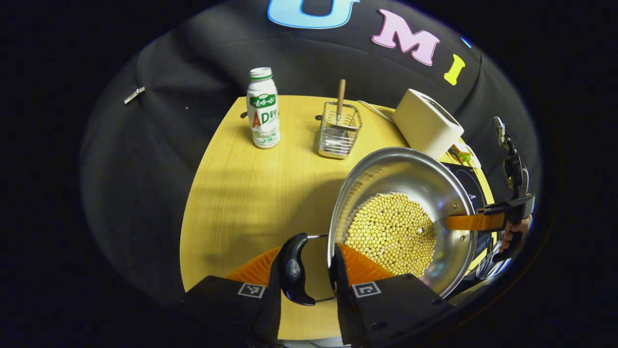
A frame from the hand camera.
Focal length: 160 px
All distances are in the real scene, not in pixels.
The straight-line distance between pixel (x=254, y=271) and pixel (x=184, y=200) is 72 cm.
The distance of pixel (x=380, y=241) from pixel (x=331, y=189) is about 15 cm.
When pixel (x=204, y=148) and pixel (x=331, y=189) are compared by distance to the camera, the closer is pixel (x=331, y=189).
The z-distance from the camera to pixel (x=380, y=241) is 18 cm.
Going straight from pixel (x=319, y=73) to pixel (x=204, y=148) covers 67 cm.
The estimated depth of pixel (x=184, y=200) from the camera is 55 cm.
